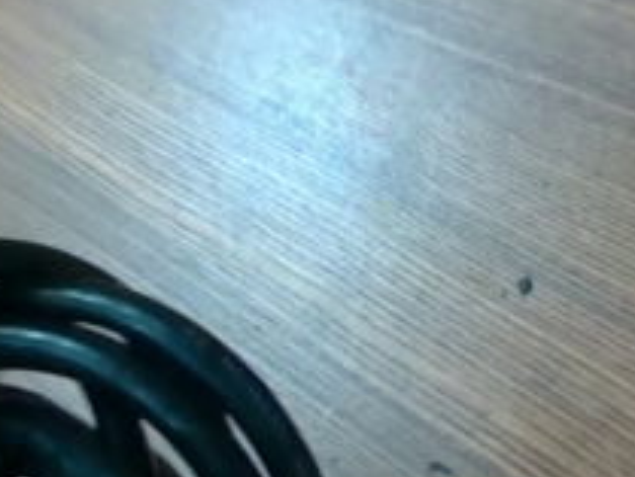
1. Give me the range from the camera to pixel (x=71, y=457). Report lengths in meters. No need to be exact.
The camera is 0.12 meters from pixel (x=71, y=457).
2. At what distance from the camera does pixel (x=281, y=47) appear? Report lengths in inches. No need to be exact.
I'd estimate 14 inches.
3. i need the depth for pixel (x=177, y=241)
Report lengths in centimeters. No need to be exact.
34 centimeters from the camera.
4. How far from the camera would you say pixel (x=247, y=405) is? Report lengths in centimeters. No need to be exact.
About 12 centimeters.
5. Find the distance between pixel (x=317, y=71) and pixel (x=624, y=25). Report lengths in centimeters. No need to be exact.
Roughly 10 centimeters.
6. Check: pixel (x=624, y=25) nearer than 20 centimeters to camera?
No
